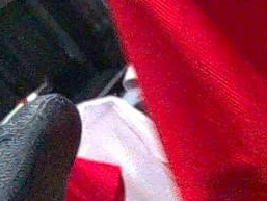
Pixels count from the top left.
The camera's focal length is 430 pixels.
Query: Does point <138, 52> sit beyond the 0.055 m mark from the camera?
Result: Yes.
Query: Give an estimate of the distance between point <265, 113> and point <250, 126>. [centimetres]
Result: roughly 0.5 cm
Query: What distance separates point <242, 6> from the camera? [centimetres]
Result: Depth: 12.2 cm.
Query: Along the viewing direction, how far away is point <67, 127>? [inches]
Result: Point <67, 127> sits about 3.7 in away.
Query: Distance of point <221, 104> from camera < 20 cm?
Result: Yes.
